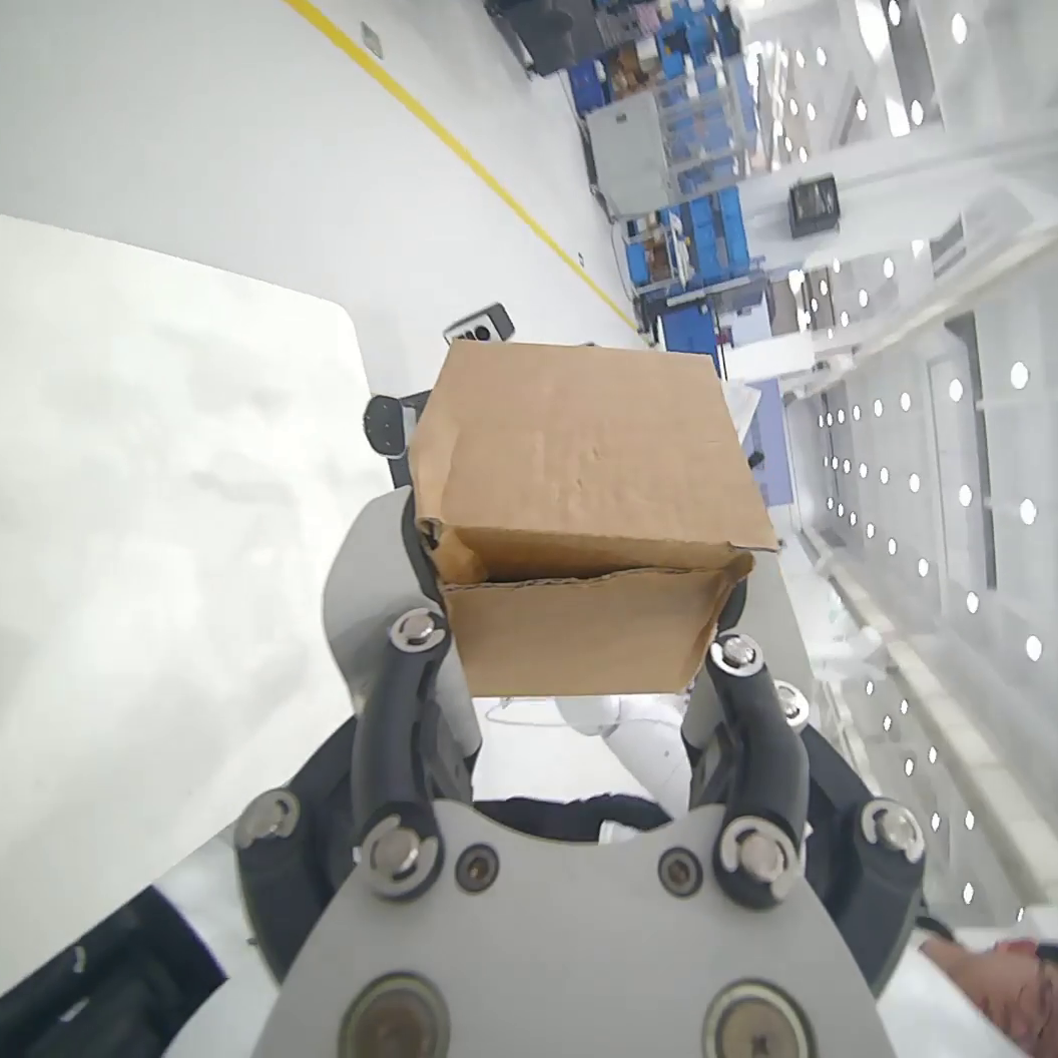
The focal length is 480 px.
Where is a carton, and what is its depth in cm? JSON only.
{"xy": [584, 481], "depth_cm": 10.5}
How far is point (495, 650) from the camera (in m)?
0.12
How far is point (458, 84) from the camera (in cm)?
259.2
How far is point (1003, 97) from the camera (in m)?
5.23
